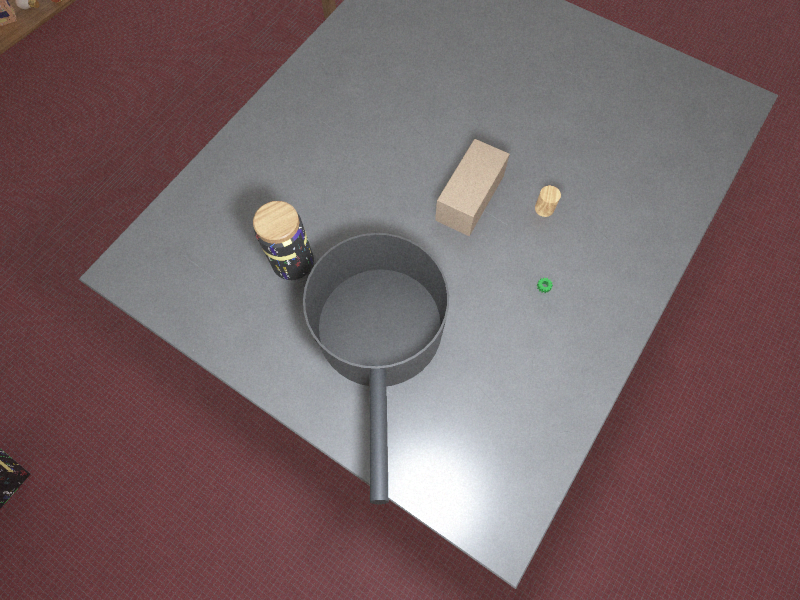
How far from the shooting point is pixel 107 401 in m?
1.606

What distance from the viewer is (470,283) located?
0.916 metres

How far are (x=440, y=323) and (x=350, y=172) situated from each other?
31.7cm

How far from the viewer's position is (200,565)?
56.93 inches

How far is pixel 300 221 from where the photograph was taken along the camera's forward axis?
824 millimetres

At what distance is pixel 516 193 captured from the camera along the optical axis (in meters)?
0.977

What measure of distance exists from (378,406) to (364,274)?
26.7 centimetres

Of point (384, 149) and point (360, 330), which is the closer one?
point (360, 330)

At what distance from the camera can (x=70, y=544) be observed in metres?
1.468

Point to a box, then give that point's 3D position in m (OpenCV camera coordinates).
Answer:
(471, 187), at (0.113, -0.178, 0.908)

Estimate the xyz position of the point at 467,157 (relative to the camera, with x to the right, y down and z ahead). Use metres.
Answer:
(0.109, -0.230, 0.929)

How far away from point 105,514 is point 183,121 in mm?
1261

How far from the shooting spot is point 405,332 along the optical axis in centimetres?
88.2

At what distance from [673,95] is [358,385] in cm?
77.9

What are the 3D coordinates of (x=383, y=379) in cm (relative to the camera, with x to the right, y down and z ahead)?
(-2.1, 10.3, 74.2)

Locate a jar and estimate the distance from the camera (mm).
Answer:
(283, 240), 802 mm

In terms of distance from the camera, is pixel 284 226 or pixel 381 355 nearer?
pixel 284 226

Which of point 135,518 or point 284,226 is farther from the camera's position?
point 135,518

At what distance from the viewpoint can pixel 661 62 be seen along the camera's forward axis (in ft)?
3.546
